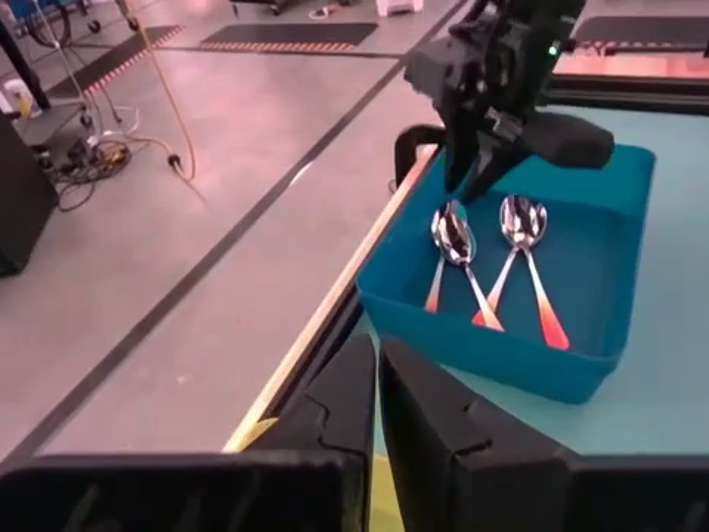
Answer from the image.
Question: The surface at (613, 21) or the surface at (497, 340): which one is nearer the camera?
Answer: surface at (497, 340)

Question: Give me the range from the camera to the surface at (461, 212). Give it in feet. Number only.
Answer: 1.6

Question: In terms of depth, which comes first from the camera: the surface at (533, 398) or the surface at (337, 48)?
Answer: surface at (533, 398)

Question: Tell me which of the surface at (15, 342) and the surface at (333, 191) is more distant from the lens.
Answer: surface at (333, 191)

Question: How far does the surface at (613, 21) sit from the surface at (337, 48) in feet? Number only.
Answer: 5.5

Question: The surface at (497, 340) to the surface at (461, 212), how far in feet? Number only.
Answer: 0.6

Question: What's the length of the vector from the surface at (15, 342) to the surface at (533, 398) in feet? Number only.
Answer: 6.2

